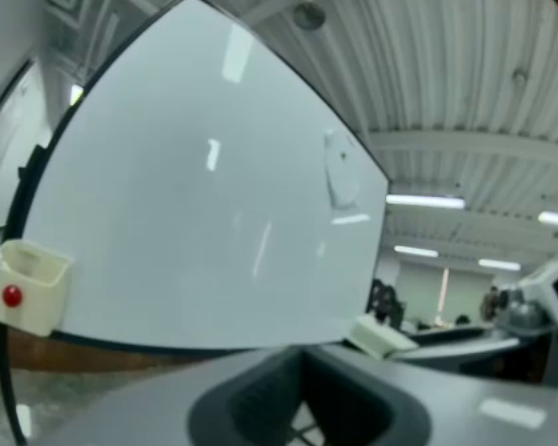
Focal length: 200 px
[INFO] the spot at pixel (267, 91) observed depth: 0.6 m
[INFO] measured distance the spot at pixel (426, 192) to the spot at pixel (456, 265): 2.5 m
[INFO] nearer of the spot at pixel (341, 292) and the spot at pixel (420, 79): the spot at pixel (341, 292)
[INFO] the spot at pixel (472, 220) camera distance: 2.8 m
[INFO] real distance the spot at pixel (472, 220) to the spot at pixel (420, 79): 3.0 m
